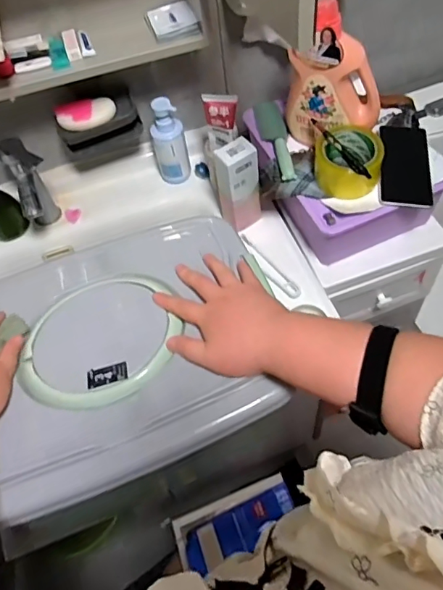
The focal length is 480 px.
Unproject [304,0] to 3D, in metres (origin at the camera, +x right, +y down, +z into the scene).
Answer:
(0.071, -0.252, 0.361)

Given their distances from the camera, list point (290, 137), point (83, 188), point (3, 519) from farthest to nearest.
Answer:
point (83, 188), point (290, 137), point (3, 519)

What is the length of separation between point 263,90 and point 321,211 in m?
0.34

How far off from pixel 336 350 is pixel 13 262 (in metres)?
0.66

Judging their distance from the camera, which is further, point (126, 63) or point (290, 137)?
point (290, 137)

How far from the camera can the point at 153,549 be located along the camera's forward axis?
127.5 cm

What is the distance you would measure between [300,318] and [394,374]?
0.10 metres

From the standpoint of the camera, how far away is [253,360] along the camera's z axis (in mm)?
462

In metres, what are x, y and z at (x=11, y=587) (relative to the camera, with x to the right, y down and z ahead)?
(-0.494, 0.661, 1.335)

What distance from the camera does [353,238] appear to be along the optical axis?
0.75m

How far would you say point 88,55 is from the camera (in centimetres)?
63.7

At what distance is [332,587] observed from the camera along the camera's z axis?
0.29m

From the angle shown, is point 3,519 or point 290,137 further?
point 290,137

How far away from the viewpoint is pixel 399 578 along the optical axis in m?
0.27

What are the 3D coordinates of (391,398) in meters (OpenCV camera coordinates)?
(0.133, 0.074, 0.398)

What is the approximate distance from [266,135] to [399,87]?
412 mm

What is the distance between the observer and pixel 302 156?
764 millimetres

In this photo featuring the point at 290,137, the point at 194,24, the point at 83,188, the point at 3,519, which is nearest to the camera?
the point at 3,519

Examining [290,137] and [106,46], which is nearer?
[106,46]

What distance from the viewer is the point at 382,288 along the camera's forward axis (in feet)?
2.83

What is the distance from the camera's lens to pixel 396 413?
0.40 m

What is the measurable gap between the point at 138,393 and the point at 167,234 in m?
0.20

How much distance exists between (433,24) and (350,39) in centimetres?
44.2
